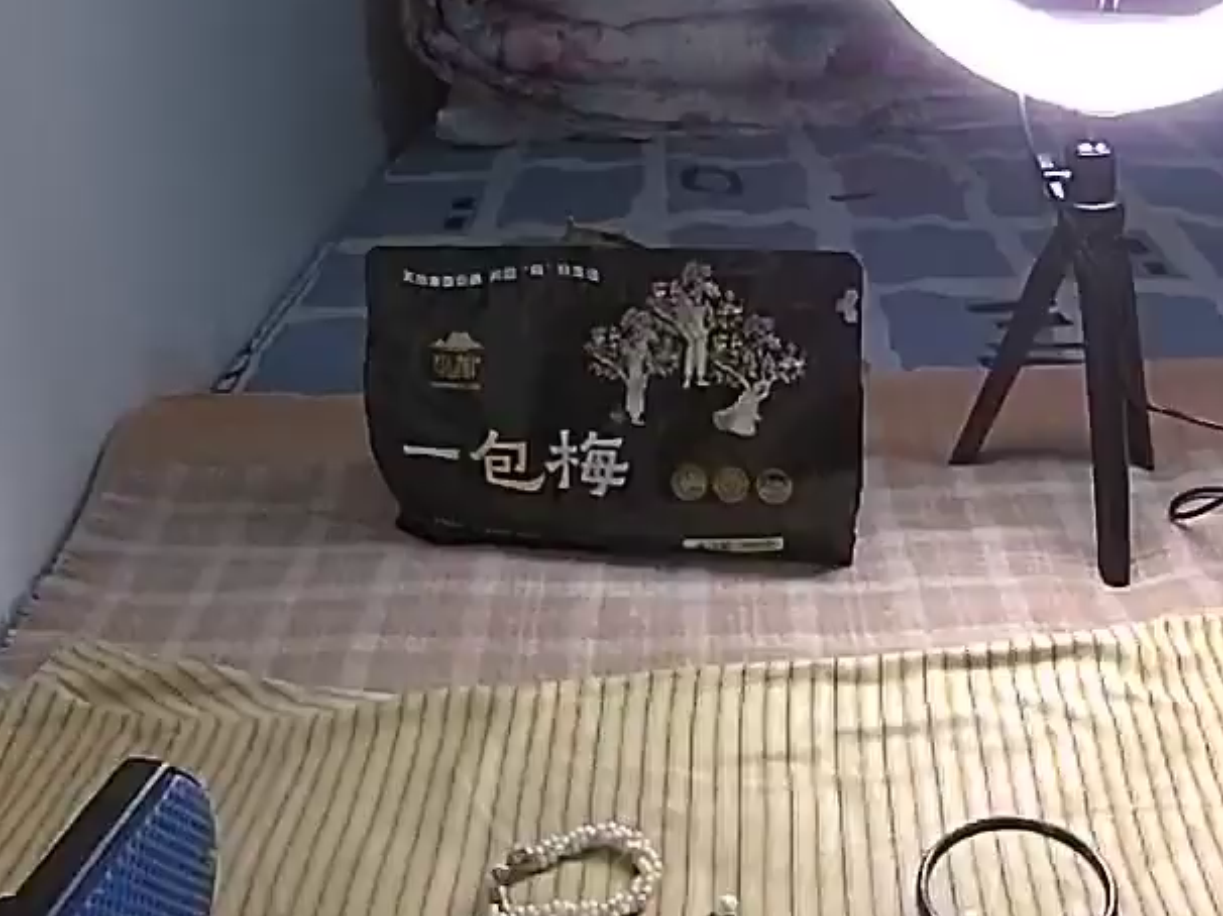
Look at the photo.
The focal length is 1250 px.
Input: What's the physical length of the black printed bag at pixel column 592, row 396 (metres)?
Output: That's around 0.240 m.
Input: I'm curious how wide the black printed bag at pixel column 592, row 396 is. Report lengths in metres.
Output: Looks like 0.146 m.
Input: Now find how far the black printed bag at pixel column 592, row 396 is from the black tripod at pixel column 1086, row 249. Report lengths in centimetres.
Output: Somewhere around 24.2 cm.
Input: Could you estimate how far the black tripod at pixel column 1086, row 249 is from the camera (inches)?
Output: Approximately 22.1 in.
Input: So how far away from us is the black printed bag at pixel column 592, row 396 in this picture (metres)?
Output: Maybe 0.580 m.
